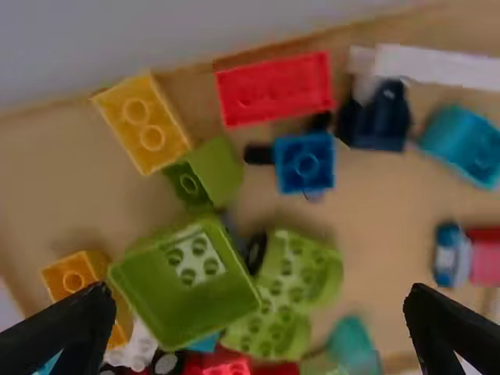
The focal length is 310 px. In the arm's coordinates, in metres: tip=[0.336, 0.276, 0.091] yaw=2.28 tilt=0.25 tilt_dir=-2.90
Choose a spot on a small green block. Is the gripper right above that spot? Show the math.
Small green block: pixel (215, 172)
Spot straight below the gripper: (238, 202)
Gap right in the picture ≈ -0.014 m
Gap up in the picture ≈ 0.025 m
Picture right, in the arm's axes = (cos(yaw), sin(yaw)) = (cos(2.28), sin(2.28)) = (-0.651, 0.759)
Picture up, in the arm's axes = (-sin(yaw), cos(yaw)) = (-0.759, -0.651)
Move = gap right · picture right + gap up · picture up = -0.014 · (-0.651, 0.759) + 0.025 · (-0.759, -0.651) = (-0.010, -0.027) m
Goal = tip + move = (0.336, 0.276) + (-0.010, -0.027) = (0.326, 0.249) m
Distance to move = √((-0.010)² + (-0.027)²) = 0.029 m
Lined up (within 0.02 m)? 0.029 ≥ 0.02, so no
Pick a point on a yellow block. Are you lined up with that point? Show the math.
Yellow block: pixel (142, 123)
Spot straight below the gripper: (238, 202)
Gap right in the picture ≈ -0.053 m
Gap up in the picture ≈ 0.053 m
Picture right, in the arm's axes = (cos(yaw), sin(yaw)) = (cos(2.28), sin(2.28)) = (-0.651, 0.759)
Picture up, in the arm's axes = (-sin(yaw), cos(yaw)) = (-0.759, -0.651)
Move = gap right · picture right + gap up · picture up = -0.053 · (-0.651, 0.759) + 0.053 · (-0.759, -0.651) = (-0.006, -0.075) m
Goal = tip + move = (0.336, 0.276) + (-0.006, -0.075) = (0.330, 0.201) m
Distance to move = √((-0.006)² + (-0.075)²) = 0.075 m
Lined up (within 0.02 m)? 0.075 ≥ 0.02, so no
